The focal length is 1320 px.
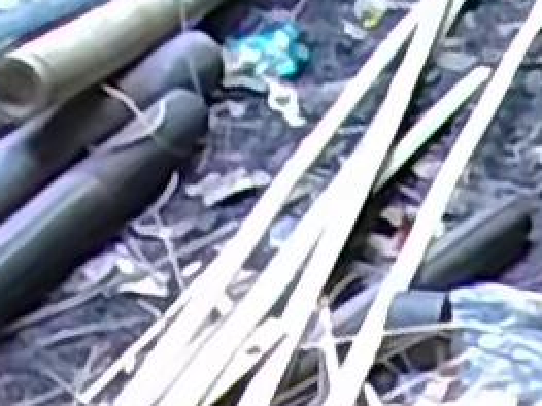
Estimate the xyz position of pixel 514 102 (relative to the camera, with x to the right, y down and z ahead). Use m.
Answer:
(0.283, -0.118, 1.527)

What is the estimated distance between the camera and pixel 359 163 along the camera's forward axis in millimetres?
1429

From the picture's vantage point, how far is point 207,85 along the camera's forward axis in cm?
163.5

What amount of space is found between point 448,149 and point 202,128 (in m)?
0.273

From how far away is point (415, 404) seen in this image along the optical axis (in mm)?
1009

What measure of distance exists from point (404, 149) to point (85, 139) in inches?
13.37

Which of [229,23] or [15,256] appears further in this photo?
[229,23]

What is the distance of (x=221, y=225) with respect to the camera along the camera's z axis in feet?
4.461

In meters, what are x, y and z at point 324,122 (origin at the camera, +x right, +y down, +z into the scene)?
(0.062, -0.093, 1.527)

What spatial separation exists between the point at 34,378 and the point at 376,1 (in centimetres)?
93.1

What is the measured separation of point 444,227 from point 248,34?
522 mm

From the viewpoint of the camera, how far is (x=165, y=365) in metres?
1.114

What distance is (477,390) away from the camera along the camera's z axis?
101.9 cm

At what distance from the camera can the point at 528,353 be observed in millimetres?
1087

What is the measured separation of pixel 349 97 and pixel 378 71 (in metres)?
0.064

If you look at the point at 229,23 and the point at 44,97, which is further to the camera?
the point at 229,23

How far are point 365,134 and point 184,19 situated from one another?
31.7cm

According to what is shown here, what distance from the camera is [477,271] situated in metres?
1.185

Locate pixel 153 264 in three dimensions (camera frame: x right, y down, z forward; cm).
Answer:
(-11.5, 6.1, 131.2)

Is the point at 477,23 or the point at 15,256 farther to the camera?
the point at 477,23

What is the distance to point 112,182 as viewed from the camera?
137.1 centimetres
